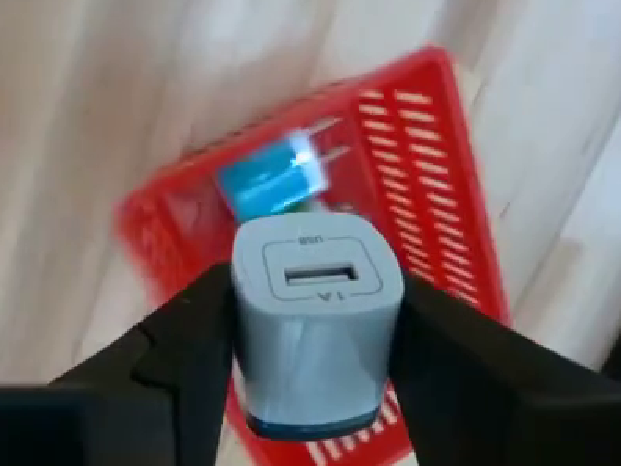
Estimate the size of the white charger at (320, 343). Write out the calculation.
Real size ≈ 4.2 cm
Endpoints: (315, 214), (324, 438)
Size in pixels = √((324 − 315)² + (438 − 214)²) = 224 px
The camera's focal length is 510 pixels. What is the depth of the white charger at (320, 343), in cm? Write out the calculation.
Depth = focal length × real size ÷ size in pixels = 510 × 4.2 ÷ 224 = 9.6 cm
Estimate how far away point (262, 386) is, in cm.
9.0
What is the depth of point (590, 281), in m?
0.300
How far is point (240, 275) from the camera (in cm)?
9.0
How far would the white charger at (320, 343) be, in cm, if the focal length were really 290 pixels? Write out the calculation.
Depth = focal length × real size ÷ size in pixels = 290 × 4.2 ÷ 224 = 5.4 cm
